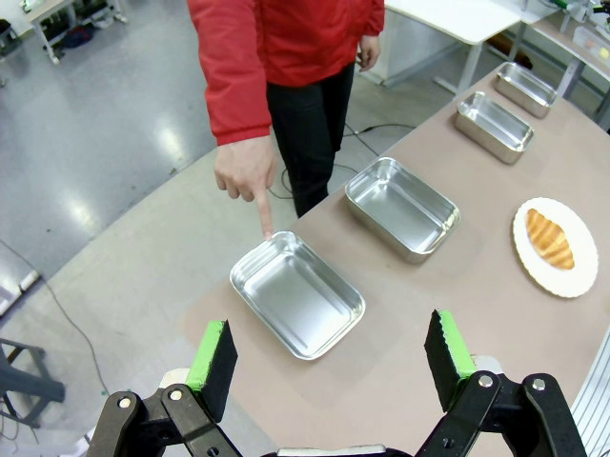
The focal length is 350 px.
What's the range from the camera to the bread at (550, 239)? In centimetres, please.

53.1 cm

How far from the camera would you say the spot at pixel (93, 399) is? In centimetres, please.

121.9 cm

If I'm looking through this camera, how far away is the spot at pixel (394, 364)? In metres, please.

0.480 m

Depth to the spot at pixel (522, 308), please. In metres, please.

0.511 m

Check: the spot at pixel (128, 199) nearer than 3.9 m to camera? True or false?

true

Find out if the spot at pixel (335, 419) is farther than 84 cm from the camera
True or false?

false

